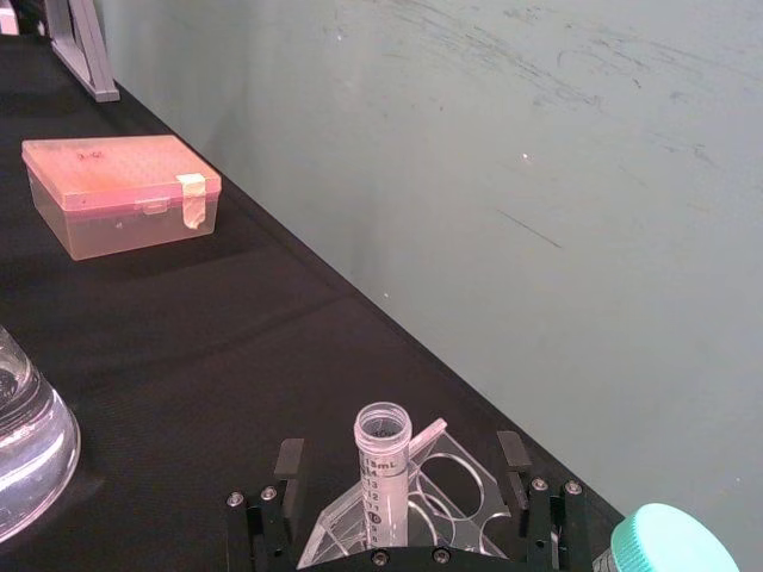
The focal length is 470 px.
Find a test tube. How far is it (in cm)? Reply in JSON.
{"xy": [383, 423], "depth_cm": 15.9}
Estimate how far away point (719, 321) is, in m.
0.54
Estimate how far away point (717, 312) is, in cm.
53.5
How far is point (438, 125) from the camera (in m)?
0.71
